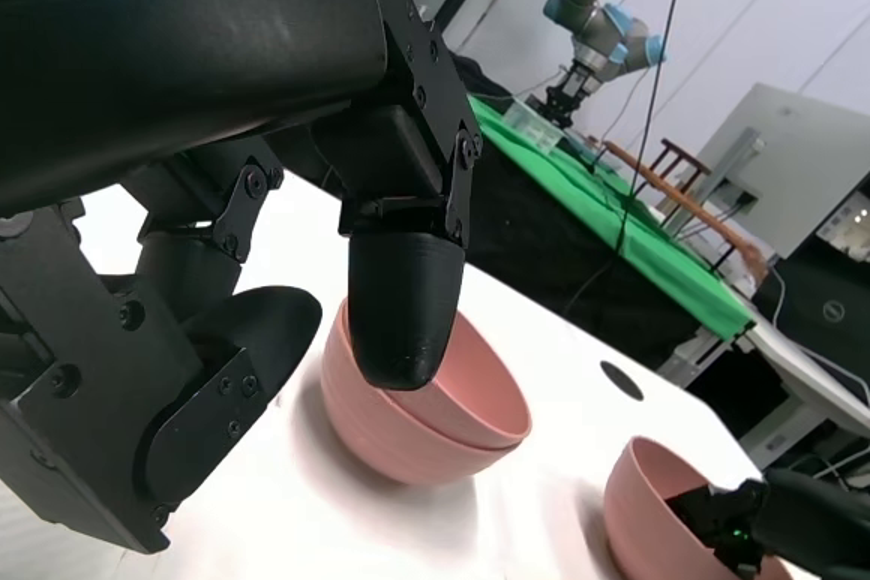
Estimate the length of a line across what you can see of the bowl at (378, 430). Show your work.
Real size ≈ 8.9 cm
Edges: (323, 357), (465, 475)
Size in pixels = sqrt((465 - 323)^2 + (475 - 357)^2) = 185 px
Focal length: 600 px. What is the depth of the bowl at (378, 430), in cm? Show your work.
Distance = focal length * real size / size in pixels = 600 * 8.9 / 185 = 28.9 cm
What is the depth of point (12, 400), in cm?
7.1
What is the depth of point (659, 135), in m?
2.193
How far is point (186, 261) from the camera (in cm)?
13.2
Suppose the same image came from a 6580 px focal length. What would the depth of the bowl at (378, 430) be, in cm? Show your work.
Distance = focal length * real size / size in pixels = 6580 * 8.9 / 185 = 316.6 cm
